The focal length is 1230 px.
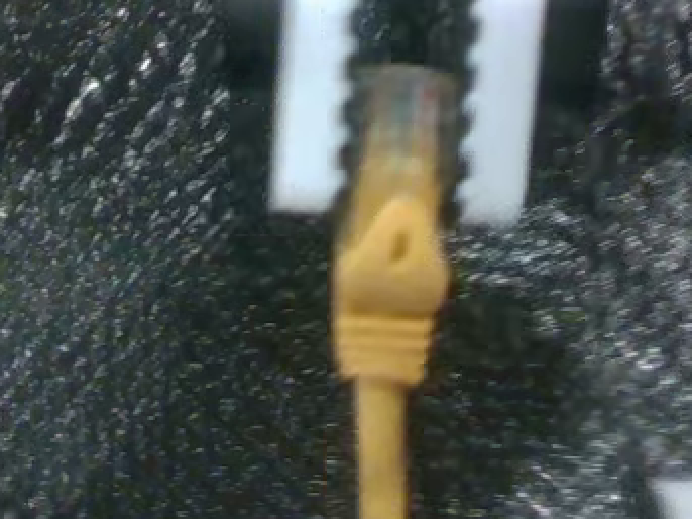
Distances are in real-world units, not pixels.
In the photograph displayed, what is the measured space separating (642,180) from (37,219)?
0.195m

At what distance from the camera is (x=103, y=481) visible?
1.288 feet

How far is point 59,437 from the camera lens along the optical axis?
39.6 centimetres

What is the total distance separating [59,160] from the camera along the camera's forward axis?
1.312 feet

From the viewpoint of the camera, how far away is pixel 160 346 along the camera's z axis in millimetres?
394

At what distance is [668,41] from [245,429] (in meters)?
0.181

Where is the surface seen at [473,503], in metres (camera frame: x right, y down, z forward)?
(0.039, 0.075, 0.386)

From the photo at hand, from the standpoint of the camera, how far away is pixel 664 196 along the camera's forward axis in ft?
1.275

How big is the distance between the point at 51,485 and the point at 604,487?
17.3cm

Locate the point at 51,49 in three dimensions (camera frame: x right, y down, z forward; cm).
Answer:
(-9.8, -7.0, 40.2)

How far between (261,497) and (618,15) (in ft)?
0.622

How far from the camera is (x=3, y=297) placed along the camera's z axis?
1.312 ft

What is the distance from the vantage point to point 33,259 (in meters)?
0.399

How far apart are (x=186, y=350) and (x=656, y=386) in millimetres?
147

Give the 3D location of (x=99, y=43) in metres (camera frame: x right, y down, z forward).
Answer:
(-0.081, -0.071, 0.401)

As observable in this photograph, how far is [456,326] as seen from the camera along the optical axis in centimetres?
39.1

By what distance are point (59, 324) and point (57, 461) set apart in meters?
0.044

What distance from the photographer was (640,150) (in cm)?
38.9
